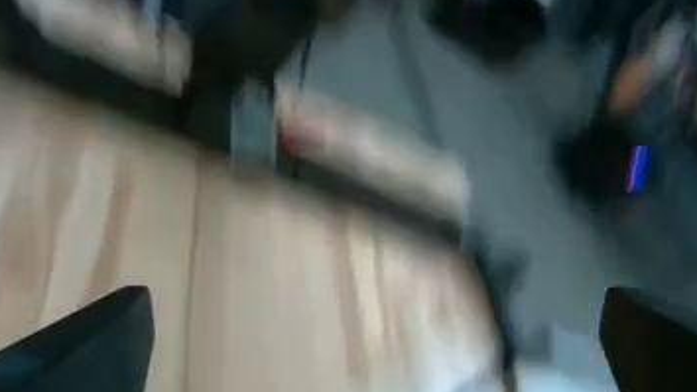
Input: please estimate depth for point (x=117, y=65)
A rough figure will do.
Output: 2 ft
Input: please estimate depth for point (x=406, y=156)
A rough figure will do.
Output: 3 ft
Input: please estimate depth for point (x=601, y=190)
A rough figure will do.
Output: 12 ft
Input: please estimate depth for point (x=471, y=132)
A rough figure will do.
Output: 11 ft
